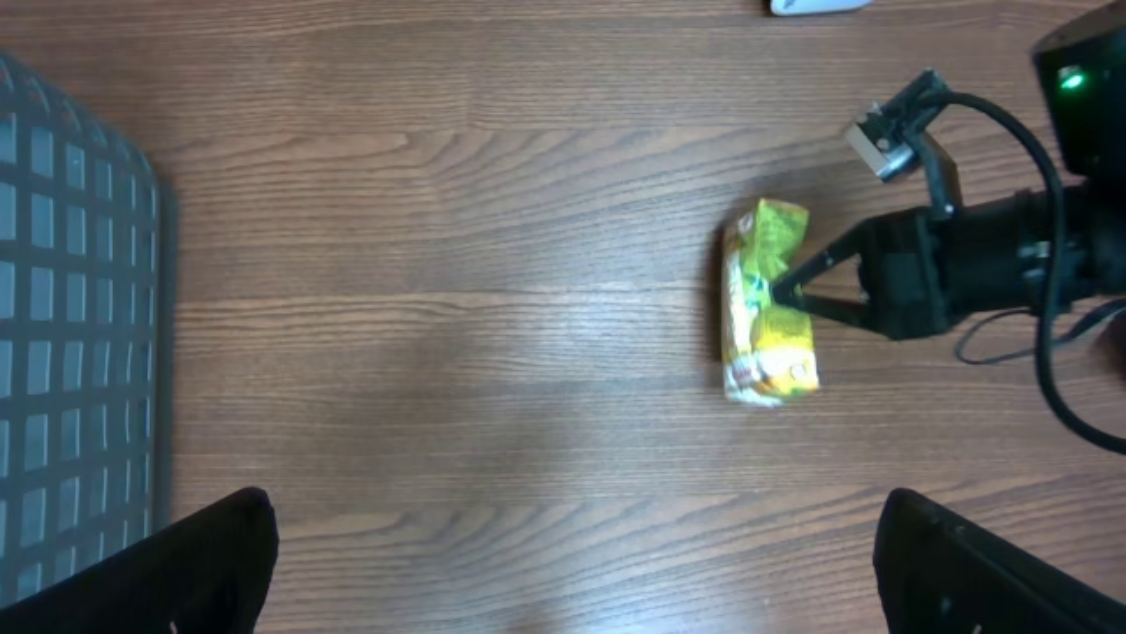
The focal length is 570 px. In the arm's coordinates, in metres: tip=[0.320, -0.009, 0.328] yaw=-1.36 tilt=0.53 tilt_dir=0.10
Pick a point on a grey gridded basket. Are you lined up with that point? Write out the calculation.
Grey gridded basket: at (88, 208)
Spot straight below the gripper: (533, 394)
Gap right in the image: about -0.262 m
Gap up in the image: about 0.111 m
Image right, in the arm's axes = (cos(yaw), sin(yaw)) = (cos(-1.36), sin(-1.36)) = (0.209, -0.978)
Image up, in the arm's axes = (-sin(yaw), cos(yaw)) = (0.978, 0.209)
Move = gap right * image right + gap up * image up = -0.262 * (0.209, -0.978) + 0.111 * (0.978, 0.209) = (0.054, 0.279) m
New position = tip + move = (0.320, -0.009) + (0.054, 0.279) = (0.374, 0.270) m
Length of the move = sqrt(0.054^2 + 0.279^2) = 0.284 m
Lined up (within 0.02 m)? 0.284 >= 0.02, so no
